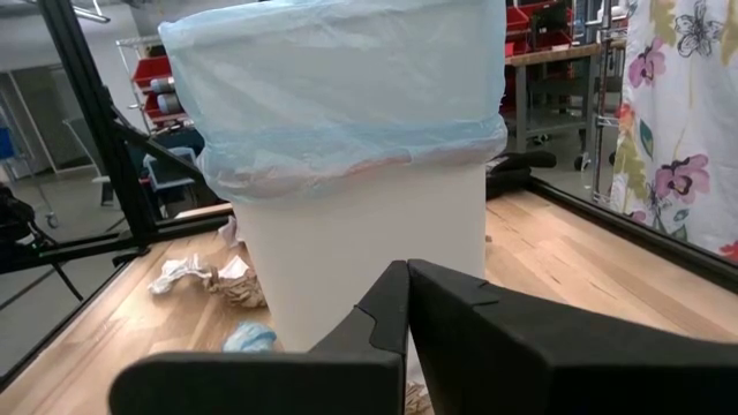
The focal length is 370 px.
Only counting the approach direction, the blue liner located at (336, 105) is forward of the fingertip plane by 13.7cm.
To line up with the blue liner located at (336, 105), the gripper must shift left.
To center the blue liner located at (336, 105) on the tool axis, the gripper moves 3.1cm to the left and 3.6cm up.
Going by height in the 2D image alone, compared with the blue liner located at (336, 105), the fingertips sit lower.
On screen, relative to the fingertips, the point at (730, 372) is lower.
